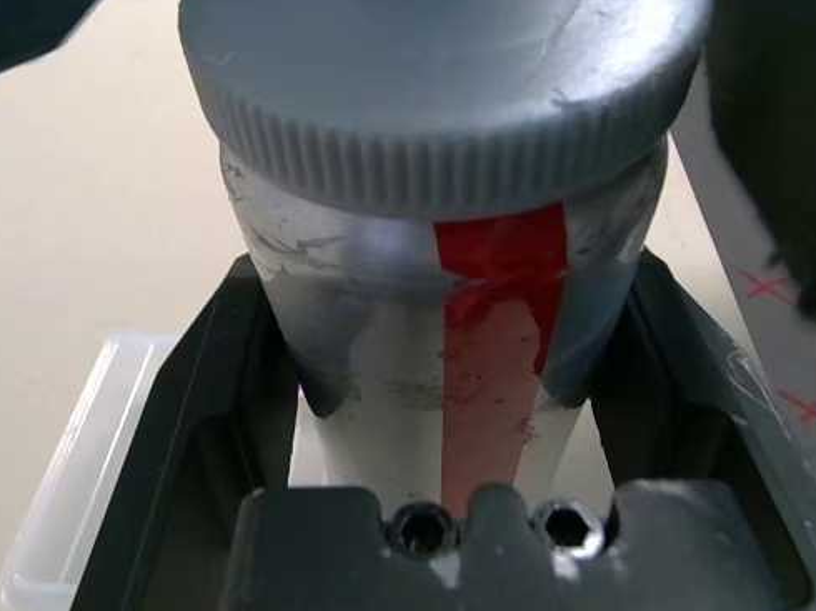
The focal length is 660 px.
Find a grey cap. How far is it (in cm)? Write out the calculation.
Pixel: (472, 49)
Opposite edges: (182, 39), (701, 39)
Span in the image = 701 - 182 = 519 px
Physical span ≈ 4.9 cm
Distance from the camera = focal length × physical span / span in the image = 660 × 4.9 / 519 = 6.2 cm
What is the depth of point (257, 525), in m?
0.060
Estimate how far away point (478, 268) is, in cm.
6.5
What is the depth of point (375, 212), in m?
0.060
